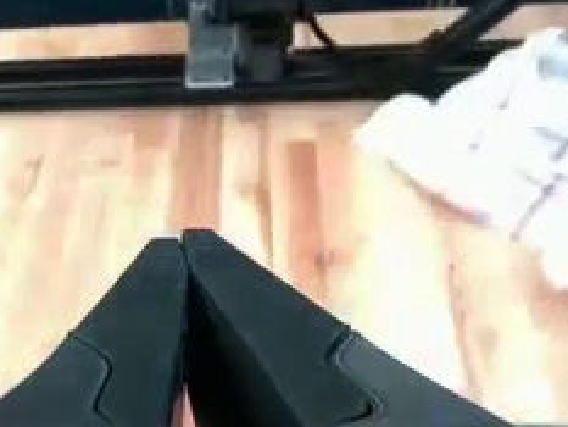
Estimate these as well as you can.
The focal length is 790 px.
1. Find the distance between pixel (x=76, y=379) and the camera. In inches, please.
Approximately 2.5 in.
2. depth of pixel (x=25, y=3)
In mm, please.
It's 1501 mm away.
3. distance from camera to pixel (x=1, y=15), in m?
1.520 m or so.
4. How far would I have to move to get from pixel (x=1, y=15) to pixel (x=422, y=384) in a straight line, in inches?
Roughly 63.7 in in a straight line.
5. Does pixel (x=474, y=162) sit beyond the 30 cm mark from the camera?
Yes.
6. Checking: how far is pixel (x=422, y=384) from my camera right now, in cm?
7.1 cm from the camera.
